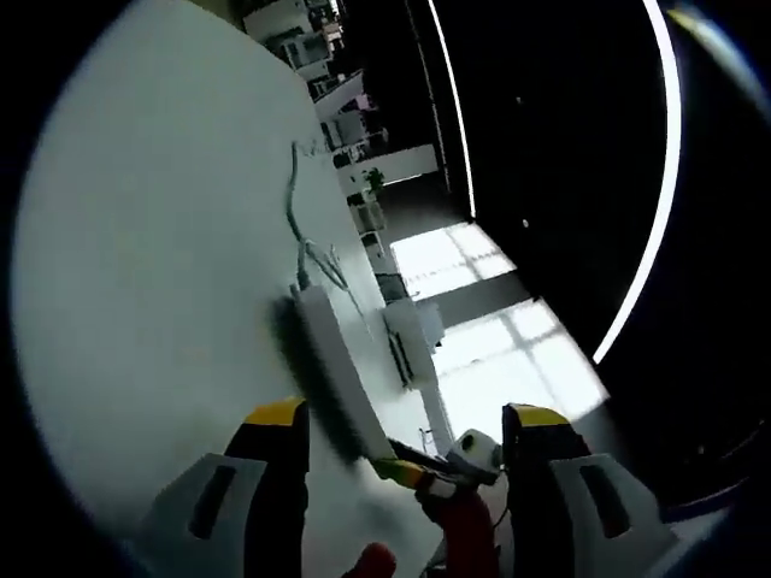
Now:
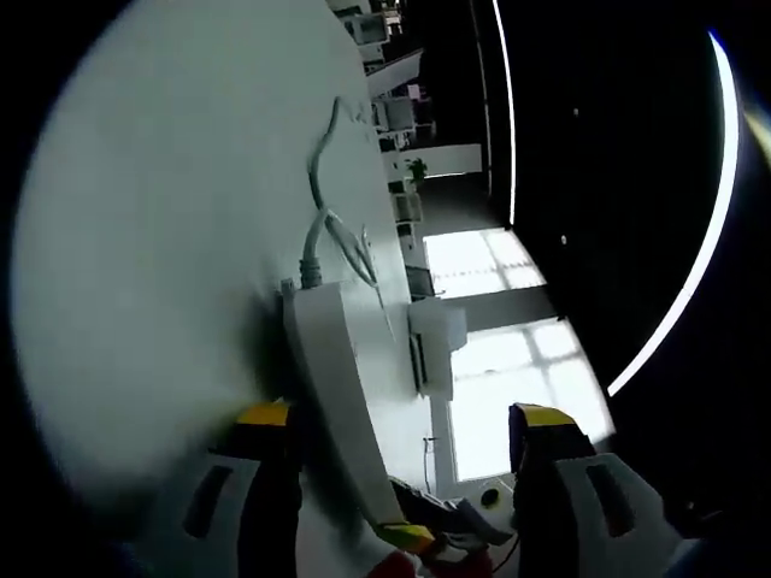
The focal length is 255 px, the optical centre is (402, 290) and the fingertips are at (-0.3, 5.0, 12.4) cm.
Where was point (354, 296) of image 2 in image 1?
[336, 299]
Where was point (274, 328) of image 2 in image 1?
[288, 323]
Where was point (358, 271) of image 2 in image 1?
[333, 280]
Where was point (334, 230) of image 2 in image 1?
[311, 252]
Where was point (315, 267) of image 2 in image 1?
[306, 276]
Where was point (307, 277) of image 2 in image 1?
[302, 283]
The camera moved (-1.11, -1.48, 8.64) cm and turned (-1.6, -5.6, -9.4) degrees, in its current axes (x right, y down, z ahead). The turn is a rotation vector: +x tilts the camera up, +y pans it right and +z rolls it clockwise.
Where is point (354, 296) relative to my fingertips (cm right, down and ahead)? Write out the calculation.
In image 1: (336, 299)
Lens distortion: too large to triangulate
Estimated depth ≈ 30.7 cm
Right of the camera = (x - centre x) * depth / focal length = (354 - 402) * 30.7 / 255 = -5.8 cm
Down from the camera = (y - centre y) * depth / focal length = (296 - 290) * 30.7 / 255 = 0.7 cm
Offset = (right, down, depth) - fingertips = (-5.8, 0.7, 30.7) - (-0.3, 5.0, 12.4) = (-5.5, -4.3, 18.3) cm
Would closing now pinch that exact spot? no
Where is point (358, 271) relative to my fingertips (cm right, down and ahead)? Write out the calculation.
In image 1: (333, 280)
Lens distortion: small
With the camera's turn undone = (333, 280) rotated by (1.6, 5.6, 9.4) degrees = (362, 264)
Parallax in y = 264 - 271 = -7 px, too small to triangulate
Estimated depth ≈ 31.0 cm
Right of the camera = (x - centre x) * depth / focal length = (358 - 402) * 31.0 / 255 = -5.3 cm
Down from the camera = (y - centre y) * depth / focal length = (271 - 290) * 31.0 / 255 = -2.3 cm
Offset = (right, down, depth) - fingertips = (-5.3, -2.3, 31.0) - (-0.3, 5.0, 12.4) = (-5.0, -7.3, 18.6) cm
Would closing now pinch that exact spot? no
